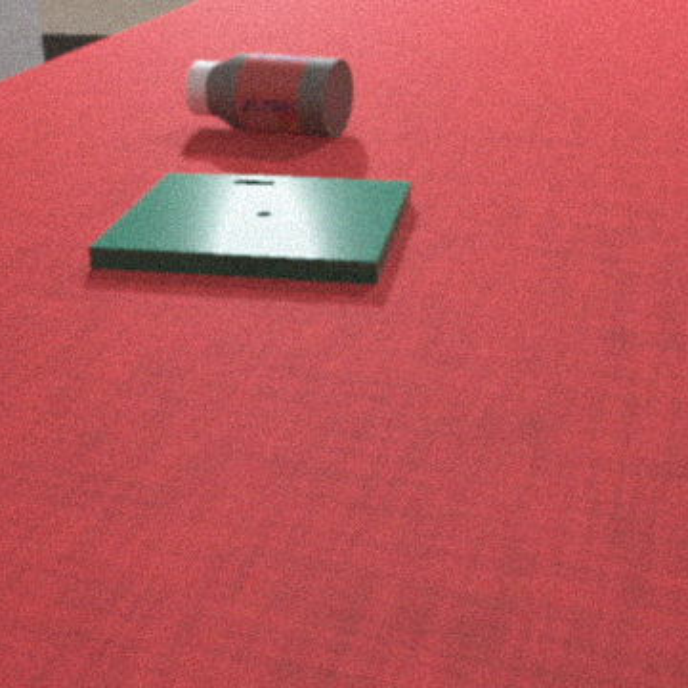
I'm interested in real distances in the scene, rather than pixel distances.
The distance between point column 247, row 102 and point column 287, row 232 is 17.5 cm.
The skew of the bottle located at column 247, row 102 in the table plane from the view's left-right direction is 23°.
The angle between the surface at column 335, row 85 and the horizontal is 89°.
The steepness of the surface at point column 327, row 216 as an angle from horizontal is 0°.
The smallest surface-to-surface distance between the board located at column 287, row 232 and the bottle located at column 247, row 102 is 8.3 cm.
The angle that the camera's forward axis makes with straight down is 64°.
